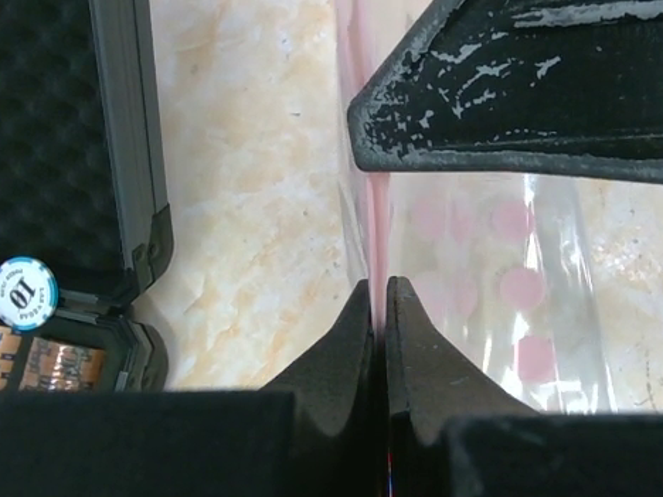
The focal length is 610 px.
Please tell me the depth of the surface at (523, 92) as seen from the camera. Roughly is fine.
about 9 centimeters

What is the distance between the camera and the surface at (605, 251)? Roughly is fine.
about 34 centimeters

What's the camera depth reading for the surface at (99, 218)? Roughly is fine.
about 34 centimeters

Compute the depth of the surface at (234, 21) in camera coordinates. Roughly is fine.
about 43 centimeters

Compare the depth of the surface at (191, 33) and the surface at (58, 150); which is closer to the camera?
the surface at (58, 150)

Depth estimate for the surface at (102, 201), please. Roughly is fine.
about 34 centimeters

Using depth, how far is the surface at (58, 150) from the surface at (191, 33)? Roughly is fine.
about 15 centimeters

